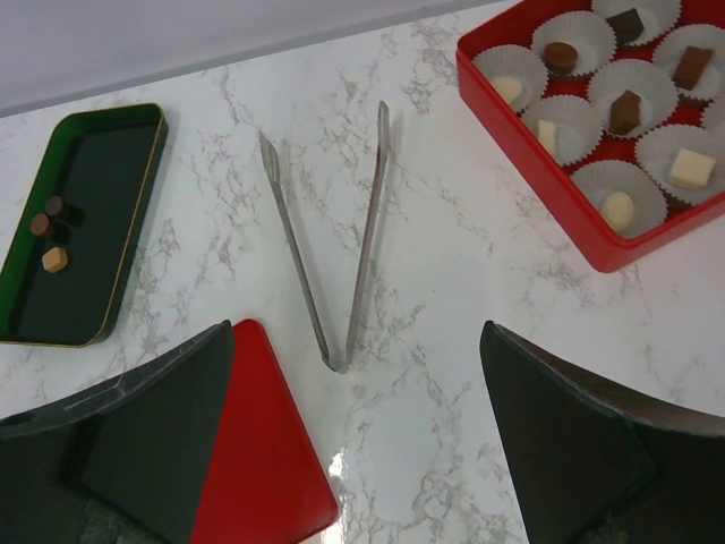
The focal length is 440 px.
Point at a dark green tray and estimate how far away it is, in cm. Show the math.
Pixel: (102, 158)
Edge pixels: (45, 344), (109, 109)
Apparent span = √((109 − 45)² + (344 − 109)²) = 244 px
Physical span ≈ 31.4 cm
Depth = focal length × physical span ÷ apparent span = 440 × 31.4 ÷ 244 = 56.6 cm
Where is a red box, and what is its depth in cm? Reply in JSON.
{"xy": [607, 252], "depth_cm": 33.4}
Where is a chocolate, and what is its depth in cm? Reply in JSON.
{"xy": [693, 62], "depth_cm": 38.5}
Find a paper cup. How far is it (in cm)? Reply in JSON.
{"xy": [638, 76], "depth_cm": 38.7}
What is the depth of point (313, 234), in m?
0.457
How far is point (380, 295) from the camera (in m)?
0.416
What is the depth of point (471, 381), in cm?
36.9
